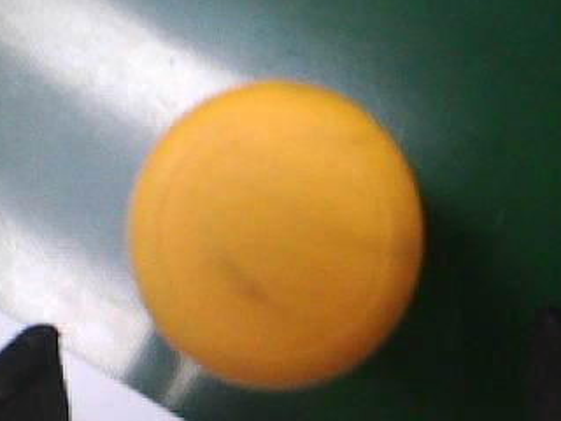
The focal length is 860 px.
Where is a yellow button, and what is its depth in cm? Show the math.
Location: (279, 228)
Edge pixels: (276, 83), (276, 388)
Apparent size = 388 - 83 = 305 px
True size: about 4.0 cm
Distance from the camera = focal length * true size / apparent size = 860 * 4.0 / 305 = 11.3 cm
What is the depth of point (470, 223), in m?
0.180
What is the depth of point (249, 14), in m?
0.185
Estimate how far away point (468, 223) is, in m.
0.180
